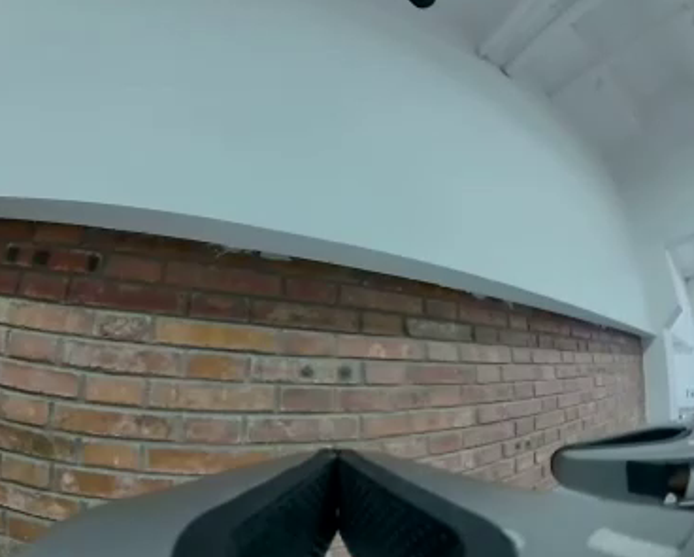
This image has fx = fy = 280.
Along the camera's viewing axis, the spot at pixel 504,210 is 797 millimetres out.
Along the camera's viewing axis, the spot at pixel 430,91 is 861 millimetres out.
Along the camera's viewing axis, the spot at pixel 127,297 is 449 millimetres out.
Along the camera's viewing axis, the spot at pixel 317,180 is 534 millimetres out.
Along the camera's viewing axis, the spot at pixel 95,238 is 452 millimetres out.
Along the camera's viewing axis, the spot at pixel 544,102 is 1548 millimetres out.
